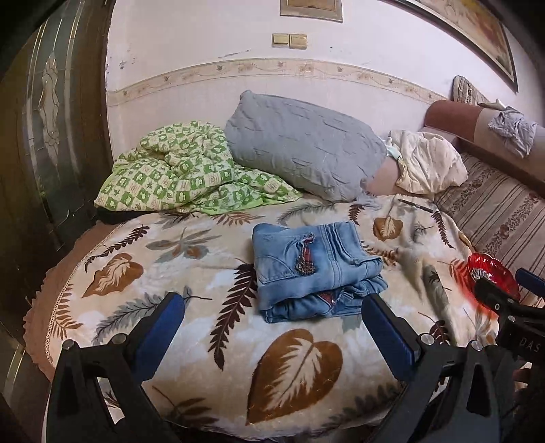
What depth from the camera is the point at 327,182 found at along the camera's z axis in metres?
0.628

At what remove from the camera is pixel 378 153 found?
698 millimetres

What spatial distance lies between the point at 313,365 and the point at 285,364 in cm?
3.7

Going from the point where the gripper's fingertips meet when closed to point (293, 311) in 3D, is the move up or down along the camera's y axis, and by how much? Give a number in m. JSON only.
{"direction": "down", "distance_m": 0.074}

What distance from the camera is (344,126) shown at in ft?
2.165

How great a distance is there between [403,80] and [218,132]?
104.5 cm

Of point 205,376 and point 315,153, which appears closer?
point 205,376

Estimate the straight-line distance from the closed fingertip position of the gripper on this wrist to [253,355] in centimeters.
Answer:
17.8

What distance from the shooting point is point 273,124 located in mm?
675

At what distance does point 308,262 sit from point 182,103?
3.397 ft

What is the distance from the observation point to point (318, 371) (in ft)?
0.757

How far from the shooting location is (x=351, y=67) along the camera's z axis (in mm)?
752

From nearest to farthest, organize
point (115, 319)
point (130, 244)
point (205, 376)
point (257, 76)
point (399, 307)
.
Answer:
1. point (205, 376)
2. point (115, 319)
3. point (399, 307)
4. point (130, 244)
5. point (257, 76)

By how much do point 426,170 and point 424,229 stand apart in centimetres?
34.3

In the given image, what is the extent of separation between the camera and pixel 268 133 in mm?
668

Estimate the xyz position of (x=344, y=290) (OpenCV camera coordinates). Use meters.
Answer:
(0.111, 0.085, 0.300)

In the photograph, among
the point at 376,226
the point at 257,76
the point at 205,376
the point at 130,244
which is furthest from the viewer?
the point at 257,76

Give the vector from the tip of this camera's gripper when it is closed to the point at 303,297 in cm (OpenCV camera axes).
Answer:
(4.4, 5.1, 14.6)

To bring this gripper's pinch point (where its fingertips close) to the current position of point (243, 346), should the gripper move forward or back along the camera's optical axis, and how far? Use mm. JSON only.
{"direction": "forward", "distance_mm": 131}

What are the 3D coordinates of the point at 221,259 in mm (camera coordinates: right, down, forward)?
(-102, 51, 420)

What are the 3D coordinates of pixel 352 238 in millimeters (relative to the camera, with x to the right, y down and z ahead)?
(155, 8, 382)

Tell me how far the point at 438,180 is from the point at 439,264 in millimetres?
478

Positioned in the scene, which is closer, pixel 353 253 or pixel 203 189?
pixel 353 253

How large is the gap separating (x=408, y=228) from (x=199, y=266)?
1.883 feet

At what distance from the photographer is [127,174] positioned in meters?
0.538

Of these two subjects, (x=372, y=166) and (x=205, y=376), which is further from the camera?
(x=372, y=166)

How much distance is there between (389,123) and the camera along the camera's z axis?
88.8 centimetres
